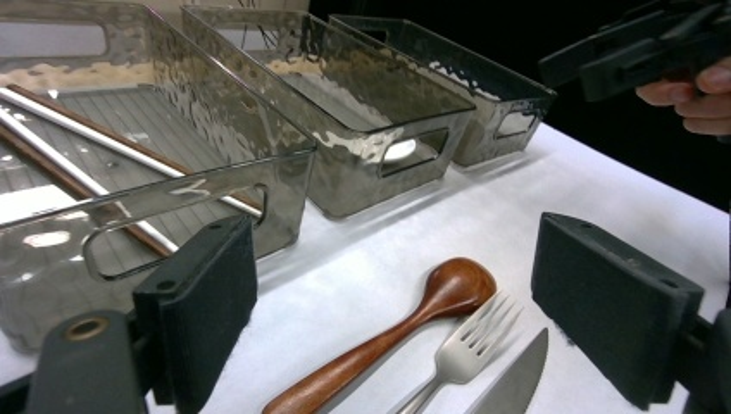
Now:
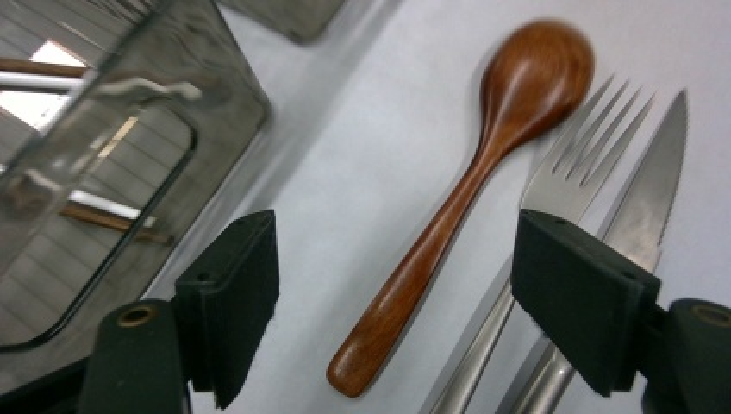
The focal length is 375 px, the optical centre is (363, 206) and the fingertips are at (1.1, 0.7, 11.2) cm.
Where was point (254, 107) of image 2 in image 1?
[286, 235]
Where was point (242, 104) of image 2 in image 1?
[280, 230]
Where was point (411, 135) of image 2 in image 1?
[378, 288]
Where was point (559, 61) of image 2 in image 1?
[475, 278]
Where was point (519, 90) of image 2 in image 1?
[451, 286]
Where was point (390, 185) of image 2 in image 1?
[355, 310]
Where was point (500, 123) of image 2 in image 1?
[435, 298]
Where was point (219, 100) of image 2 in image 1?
[270, 224]
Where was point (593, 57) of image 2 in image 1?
[495, 286]
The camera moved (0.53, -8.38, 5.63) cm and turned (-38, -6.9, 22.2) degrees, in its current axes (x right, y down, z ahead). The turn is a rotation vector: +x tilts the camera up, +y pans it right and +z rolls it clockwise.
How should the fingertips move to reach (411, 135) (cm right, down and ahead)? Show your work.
In image 1: (378, 288)
Lens distortion: small
Corrected for the turn = (378, 288) rotated by (38, 6.9, -22.2) degrees = (408, 8)
Shift in y = 8 − 135 = -127 px
Pixels from centre = 8 − 206 = -198 px
Depth = (focal length × move down − pixels from centre × move ahead) / shift = (375 × (-8.38) − (-198) × 5.63) / (-127) = (-3142.5 − (-1114.74)) / (-127) = -2027.76 / (-127) = 16.0 cm
Right of the camera = (x − centre x) × depth / focal length = (411 − 363) × 16.0 / 375 = 2.0 cm
Down from the camera = (y − centre y) × depth / focal length = (135 − 206) × 16.0 / 375 = -3.0 cm
Offset = (right, down, depth) − fingertips = (2.0, -3.0, 16.0) − (1.1, 0.7, 11.2) = (0.9, -3.7, 4.8) cm
Between the fingers? no
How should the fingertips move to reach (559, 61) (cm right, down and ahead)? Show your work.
In image 1: (475, 278)
Lens distortion: small
Corrected for the turn = (475, 278) rotated by (38, 6.9, -22.2) degrees = (516, -55)
Shift in y = -55 − 61 = -116 px
Pixels from centre = -55 − 206 = -261 px
Depth = (focal length × move down − pixels from centre × move ahead) / shift = (375 × (-8.38) − (-261) × 5.63) / (-116) = (-3142.5 − (-1469.43)) / (-116) = -1673.07 / (-116) = 14.4 cm
Right of the camera = (x − centre x) × depth / focal length = (559 − 363) × 14.4 / 375 = 7.5 cm
Down from the camera = (y − centre y) × depth / focal length = (61 − 206) × 14.4 / 375 = -5.6 cm
Offset = (right, down, depth) − fingertips = (7.5, -5.6, 14.4) − (1.1, 0.7, 11.2) = (6.4, -6.3, 3.2) cm
Between the fingers? no
